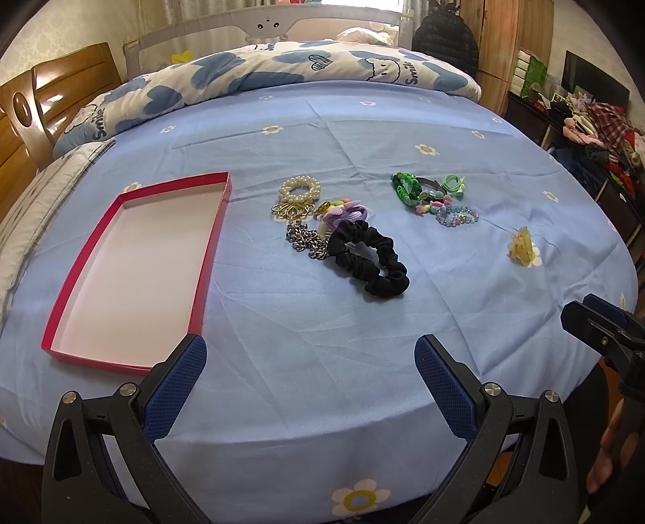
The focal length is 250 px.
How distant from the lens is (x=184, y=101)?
67.0 centimetres

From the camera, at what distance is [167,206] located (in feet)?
1.076

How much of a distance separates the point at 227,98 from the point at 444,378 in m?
0.946

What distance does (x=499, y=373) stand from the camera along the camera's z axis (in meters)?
0.159

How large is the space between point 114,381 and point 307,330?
193 mm

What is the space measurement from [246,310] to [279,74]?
2.857 ft

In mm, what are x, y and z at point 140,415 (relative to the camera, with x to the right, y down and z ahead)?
(-54, 48, 54)

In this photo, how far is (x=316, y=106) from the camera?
58.8cm

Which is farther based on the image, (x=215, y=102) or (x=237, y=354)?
(x=215, y=102)

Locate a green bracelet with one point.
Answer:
(405, 188)

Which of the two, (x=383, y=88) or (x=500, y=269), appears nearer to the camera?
(x=500, y=269)

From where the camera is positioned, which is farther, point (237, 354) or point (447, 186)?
point (447, 186)

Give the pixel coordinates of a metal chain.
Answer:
[306,240]

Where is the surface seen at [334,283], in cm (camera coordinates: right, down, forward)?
(2.2, 1.7, 23.4)

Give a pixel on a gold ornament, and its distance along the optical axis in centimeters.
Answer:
[292,211], 30.6 centimeters

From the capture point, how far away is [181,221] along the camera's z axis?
11.96 inches

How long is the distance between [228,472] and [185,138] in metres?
0.633

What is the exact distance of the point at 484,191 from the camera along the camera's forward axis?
34.8cm

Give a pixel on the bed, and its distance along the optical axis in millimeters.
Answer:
(363, 323), 204 millimeters

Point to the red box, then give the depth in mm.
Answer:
(133, 266), 252 mm

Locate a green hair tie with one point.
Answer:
(454, 184)

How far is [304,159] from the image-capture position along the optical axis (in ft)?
1.300

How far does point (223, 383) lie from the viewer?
0.559ft
